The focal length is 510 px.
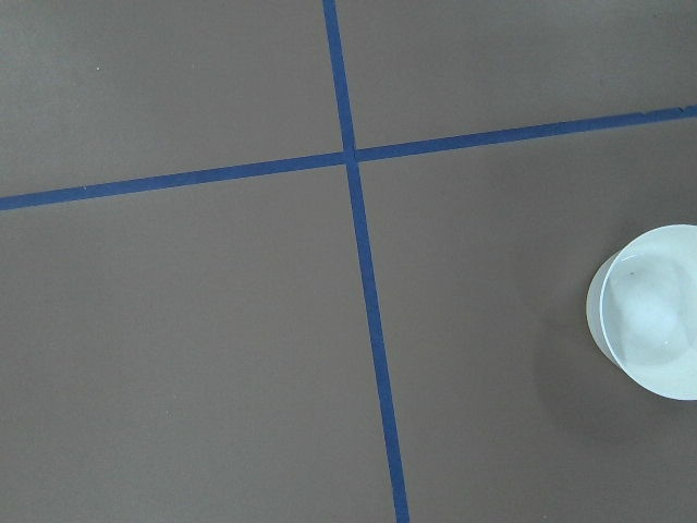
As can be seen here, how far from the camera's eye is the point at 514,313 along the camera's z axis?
380mm

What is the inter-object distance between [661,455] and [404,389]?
7.80 inches

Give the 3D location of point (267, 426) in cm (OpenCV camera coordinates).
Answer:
(-6.0, 11.9, 37.1)

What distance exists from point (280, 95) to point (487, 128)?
0.523ft

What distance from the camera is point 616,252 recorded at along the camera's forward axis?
37.3 cm

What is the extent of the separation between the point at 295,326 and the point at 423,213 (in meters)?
0.128

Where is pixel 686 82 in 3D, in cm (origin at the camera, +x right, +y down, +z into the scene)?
(26.3, -14.2, 39.2)

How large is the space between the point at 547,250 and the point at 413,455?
0.183 metres

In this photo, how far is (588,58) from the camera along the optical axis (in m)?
0.392

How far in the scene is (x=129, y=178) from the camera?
1.243 ft

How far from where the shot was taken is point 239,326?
375mm

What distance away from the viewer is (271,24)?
38.7cm

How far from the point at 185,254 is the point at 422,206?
0.180 meters

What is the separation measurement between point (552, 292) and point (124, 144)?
34.0 centimetres

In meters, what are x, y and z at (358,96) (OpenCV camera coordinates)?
(0.007, -0.128, 0.386)

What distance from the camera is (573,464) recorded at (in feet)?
1.227

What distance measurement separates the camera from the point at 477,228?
1.255 ft

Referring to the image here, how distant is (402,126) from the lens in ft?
1.265
